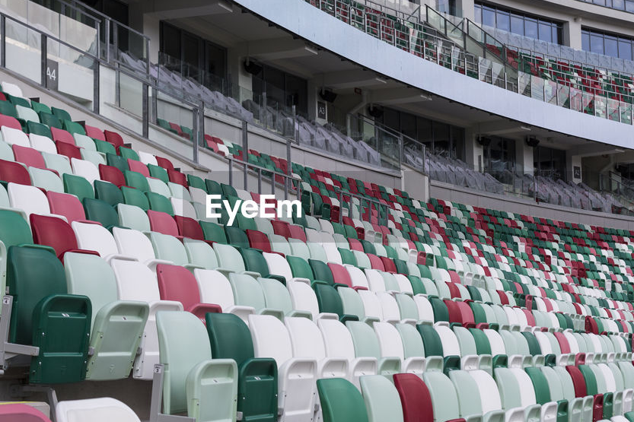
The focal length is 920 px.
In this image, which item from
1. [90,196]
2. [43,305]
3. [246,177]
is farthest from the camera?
[246,177]

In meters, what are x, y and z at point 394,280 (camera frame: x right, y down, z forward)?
(0.65, 0.58, 7.71)

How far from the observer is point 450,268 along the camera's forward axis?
10.6 meters

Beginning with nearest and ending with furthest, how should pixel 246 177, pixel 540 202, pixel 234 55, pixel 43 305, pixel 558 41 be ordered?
1. pixel 43 305
2. pixel 246 177
3. pixel 234 55
4. pixel 540 202
5. pixel 558 41

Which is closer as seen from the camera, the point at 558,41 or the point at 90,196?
the point at 90,196

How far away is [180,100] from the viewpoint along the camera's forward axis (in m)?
9.63

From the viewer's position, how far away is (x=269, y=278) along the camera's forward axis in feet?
16.9

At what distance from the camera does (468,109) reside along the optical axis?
61.9 feet

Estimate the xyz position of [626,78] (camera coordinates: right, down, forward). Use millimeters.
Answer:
(7788, -3330, 23026)

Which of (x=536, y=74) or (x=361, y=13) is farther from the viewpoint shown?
(x=536, y=74)

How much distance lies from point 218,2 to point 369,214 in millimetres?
4133

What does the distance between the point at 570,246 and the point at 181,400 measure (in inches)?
602

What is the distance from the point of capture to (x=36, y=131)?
6911 millimetres

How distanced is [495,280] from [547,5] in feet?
48.5

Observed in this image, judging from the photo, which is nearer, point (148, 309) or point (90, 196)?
point (148, 309)

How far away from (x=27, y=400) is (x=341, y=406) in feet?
3.59

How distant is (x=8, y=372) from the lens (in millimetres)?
3196

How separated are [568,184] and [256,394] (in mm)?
18586

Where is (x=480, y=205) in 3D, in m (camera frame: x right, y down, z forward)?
(3.15, -0.10, 17.66)

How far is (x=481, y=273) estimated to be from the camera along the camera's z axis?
38.0 ft

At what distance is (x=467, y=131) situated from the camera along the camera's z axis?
20.8 meters

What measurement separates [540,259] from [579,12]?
407 inches

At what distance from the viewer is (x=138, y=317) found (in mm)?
3478
